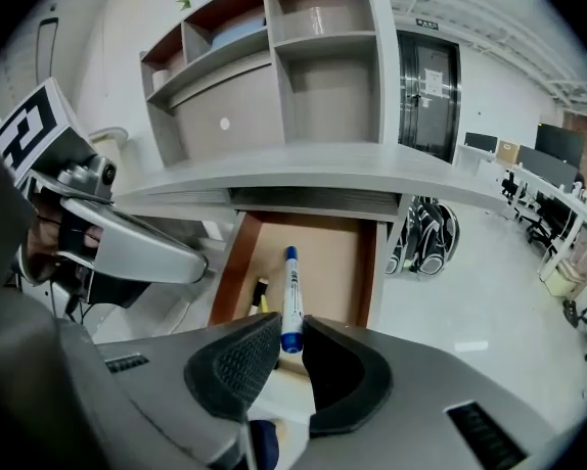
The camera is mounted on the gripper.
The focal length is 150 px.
Q1. Taking depth into account, what's the distance between the surface at [344, 335] and the surface at [232, 329]? Use a full sentence.
A1. The 3D distance between the surface at [344, 335] and the surface at [232, 329] comes to 5.9 cm.

Q2. Estimate depth: the surface at [232, 329]. Use a full sentence.
A2. The z-distance from the camera to the surface at [232, 329] is 7.2 cm.

Q3. distance camera the surface at [260, 216]
Tell me briefly.
A3. The surface at [260, 216] is at a depth of 24.8 cm.

Q4. Which one is closer to the lens, the surface at [260, 157] or the surface at [344, 335], in this image? Use a full sentence.
A4. Comparing how far the surface at [260, 157] and the surface at [344, 335] are from the camera, the nearer is the surface at [344, 335].

Q5. What is the depth value of the surface at [161, 303]? Answer in a sentence.
A5. The camera's distance to the surface at [161, 303] comes out to 70.2 cm.

Q6. If I'm looking through this camera, how far away is the surface at [321, 160]? Use a full sentence.
A6. The surface at [321, 160] has a depth from the camera of 13.8 cm.

Q7. How far away from the viewer does the surface at [373, 285] sit? Use a full sentence.
A7. The distance from the camera to the surface at [373, 285] is 13.7 cm.

Q8. Estimate the distance that separates the surface at [260, 157] and the surface at [260, 216]. Use a full sentence.
A8. The actual distance between the surface at [260, 157] and the surface at [260, 216] is close to 9.1 cm.

